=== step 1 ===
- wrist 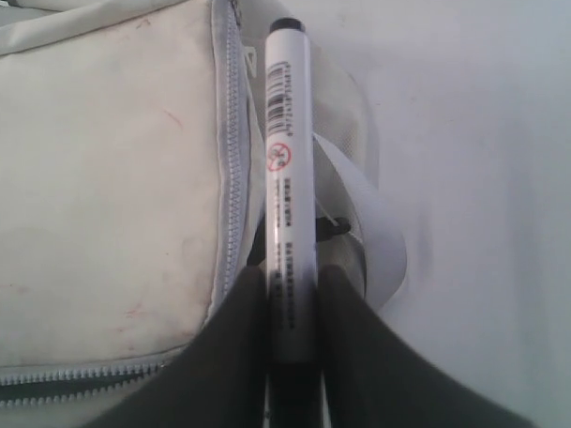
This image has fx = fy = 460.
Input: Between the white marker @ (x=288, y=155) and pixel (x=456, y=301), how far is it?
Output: 24.9 centimeters
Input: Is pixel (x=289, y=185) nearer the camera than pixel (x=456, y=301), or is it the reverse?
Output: pixel (x=289, y=185)
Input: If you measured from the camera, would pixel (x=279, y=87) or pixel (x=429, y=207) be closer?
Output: pixel (x=279, y=87)
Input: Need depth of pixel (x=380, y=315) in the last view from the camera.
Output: 32.2 centimeters
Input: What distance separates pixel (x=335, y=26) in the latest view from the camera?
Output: 43.3 centimeters
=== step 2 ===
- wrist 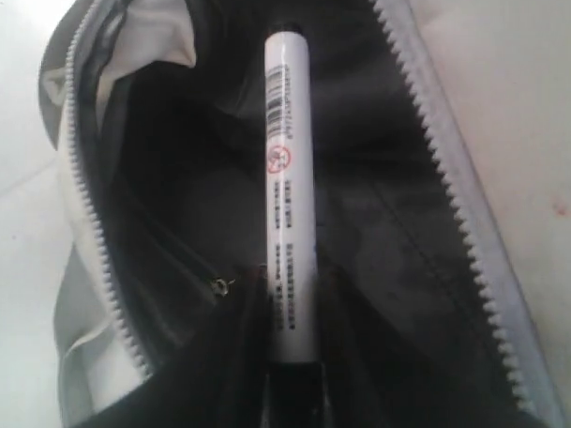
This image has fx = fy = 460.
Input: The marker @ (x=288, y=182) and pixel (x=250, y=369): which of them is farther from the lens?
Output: the marker @ (x=288, y=182)
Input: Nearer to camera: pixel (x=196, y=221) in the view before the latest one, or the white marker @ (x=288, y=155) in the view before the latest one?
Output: the white marker @ (x=288, y=155) in the view before the latest one
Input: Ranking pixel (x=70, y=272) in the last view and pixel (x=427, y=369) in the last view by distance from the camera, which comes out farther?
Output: pixel (x=70, y=272) in the last view
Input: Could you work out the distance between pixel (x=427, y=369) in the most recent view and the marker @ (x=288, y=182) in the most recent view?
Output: 5.4 centimeters
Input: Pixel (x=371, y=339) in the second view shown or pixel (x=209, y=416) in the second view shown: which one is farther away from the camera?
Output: pixel (x=371, y=339) in the second view shown
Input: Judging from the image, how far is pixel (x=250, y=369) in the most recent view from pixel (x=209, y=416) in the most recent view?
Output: 2.0 centimeters
